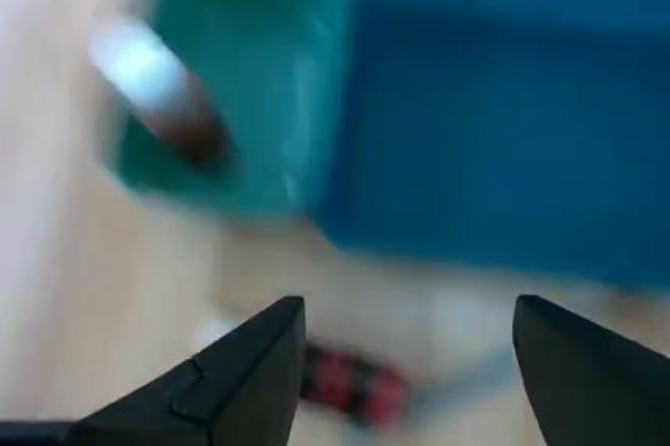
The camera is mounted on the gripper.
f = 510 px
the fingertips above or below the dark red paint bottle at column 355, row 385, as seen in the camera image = above
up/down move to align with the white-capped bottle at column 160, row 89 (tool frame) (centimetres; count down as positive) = -3.8
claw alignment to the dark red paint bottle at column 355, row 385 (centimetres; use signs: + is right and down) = (-1.6, +10.5)
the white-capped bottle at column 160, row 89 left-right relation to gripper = left
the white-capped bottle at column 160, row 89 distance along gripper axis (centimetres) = 11.8
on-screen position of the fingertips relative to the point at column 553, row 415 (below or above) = above
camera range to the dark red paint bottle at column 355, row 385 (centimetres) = 25.2
